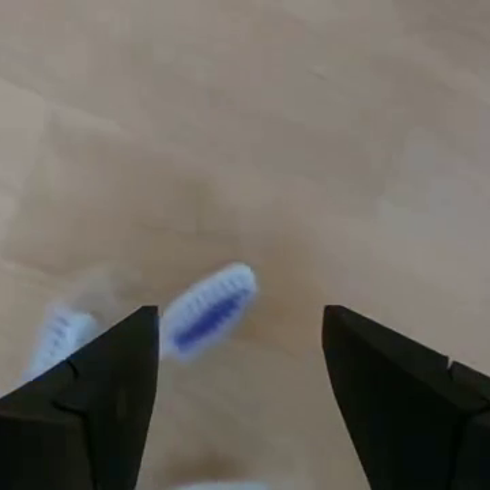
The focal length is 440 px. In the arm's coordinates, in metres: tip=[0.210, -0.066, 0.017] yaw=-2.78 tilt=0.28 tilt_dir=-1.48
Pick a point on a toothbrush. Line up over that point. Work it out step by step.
Toothbrush: at (208, 312)
Where the gripper would land: (228, 302)
Gap right in the picture ≈ -0.006 m
Gap up in the picture ≈ -0.002 m
Picture right, in the arm's axes = (cos(yaw), sin(yaw)) = (cos(-2.78), sin(-2.78)) = (-0.935, -0.354)
Picture up, in the arm's axes = (-sin(yaw), cos(yaw)) = (0.354, -0.935)
Move = gap right × picture right + gap up × picture up = -0.006 × (-0.935, -0.354) + (-0.002) × (0.354, -0.935) = (0.005, 0.004) m
New position = tip + move = (0.210, -0.066) + (0.005, 0.004) = (0.215, -0.062) m
Length of the move = √(0.005² + 0.004²) = 0.006 m
Lined up before the move (within 0.02 m)? 0.006 < 0.02, so yes
